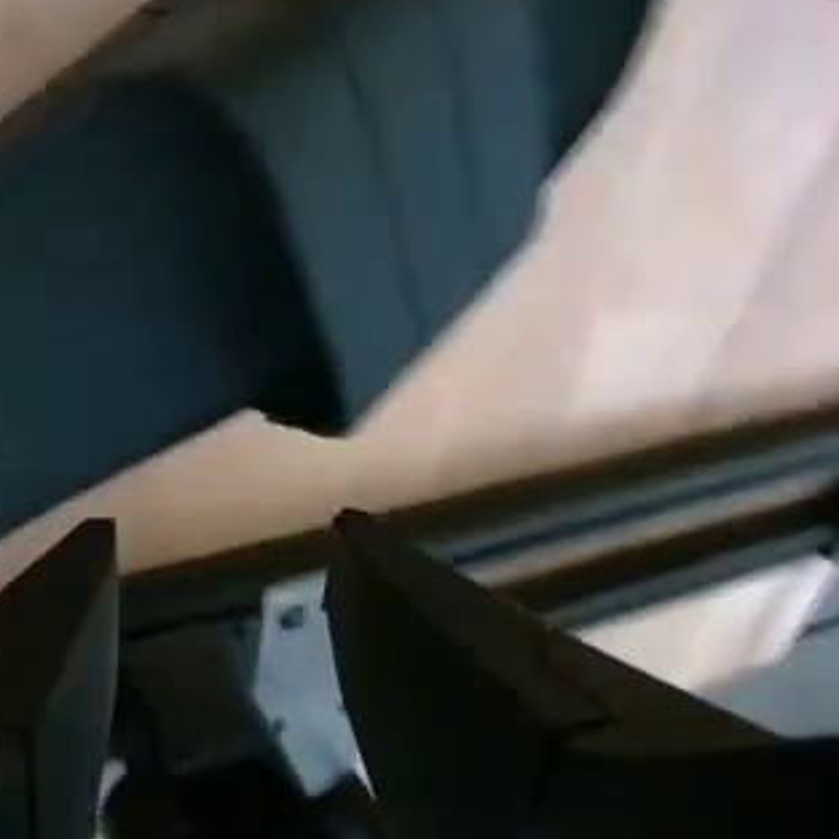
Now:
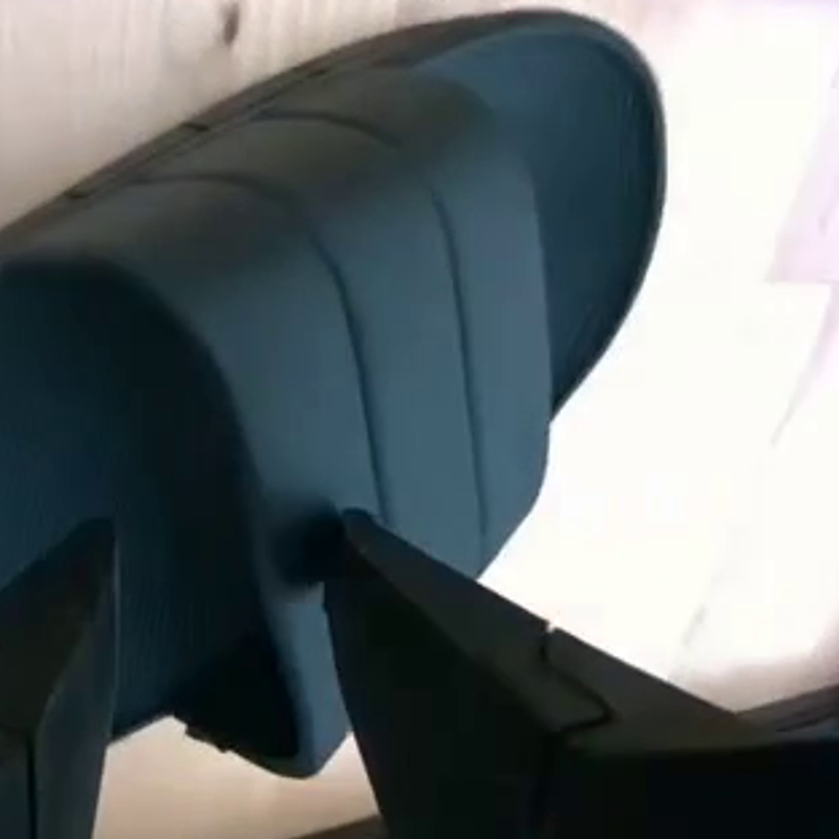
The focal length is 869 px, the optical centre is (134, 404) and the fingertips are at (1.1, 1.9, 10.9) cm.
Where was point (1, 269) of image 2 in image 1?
[101, 85]
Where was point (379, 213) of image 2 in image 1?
[388, 15]
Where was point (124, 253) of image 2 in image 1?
[195, 67]
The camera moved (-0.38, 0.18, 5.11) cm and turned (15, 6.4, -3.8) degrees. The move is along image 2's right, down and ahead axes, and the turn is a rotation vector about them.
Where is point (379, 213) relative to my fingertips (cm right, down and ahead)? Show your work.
Same point in image 1: (388, 15)
Lens distortion: small
Corrected for the turn = (388, 15) rotated by (-15, -6.4, 3.8) degrees = (286, 283)
Disparity in x = 286 − 379 = -93 px
Pixels from centre = 286 − 134 = 152 px
Depth = (focal length × move right − pixels from centre × move ahead) ÷ disparity = (869 × (-0.38) − 152 × 5.11) ÷ (-93) = (-330.22 − 776.72) ÷ (-93) = -1106.94 ÷ (-93) = 11.9 cm
Right of the camera = (x − centre x) × depth ÷ focal length = (379 − 134) × 11.9 ÷ 869 = 3.4 cm
Down from the camera = (y − centre y) × depth ÷ focal length = (213 − 404) × 11.9 ÷ 869 = -2.6 cm
Offset = (right, down, depth) − fingertips = (3.4, -2.6, 11.9) − (1.1, 1.9, 10.9) = (2.3, -4.5, 1.0) cm
Would closing now pinch that exact spot? no
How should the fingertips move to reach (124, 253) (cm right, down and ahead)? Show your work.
Same point in image 1: (195, 67)
Lens distortion: small
Corrected for the turn = (195, 67) rotated by (-15, -6.4, 3.8) degrees = (110, 311)
Disparity in y = 311 − 253 = 58 px
Pixels from centre = 311 − 404 = -93 px
Depth = (focal length × move down − pixels from centre × move ahead) ÷ disparity = (869 × 0.18 − (-93) × 5.11) ÷ 58 = (156.42 − (-475.23)) ÷ 58 = 631.65 ÷ 58 = 10.9 cm
Right of the camera = (x − centre x) × depth ÷ focal length = (124 − 134) × 10.9 ÷ 869 = -0.1 cm
Down from the camera = (y − centre y) × depth ÷ focal length = (253 − 404) × 10.9 ÷ 869 = -1.9 cm
Offset = (right, down, depth) − fingertips = (-0.1, -1.9, 10.9) − (1.1, 1.9, 10.9) = (-1.2, -3.8, 0.0) cm
Would closing now pinch that exact spot? no
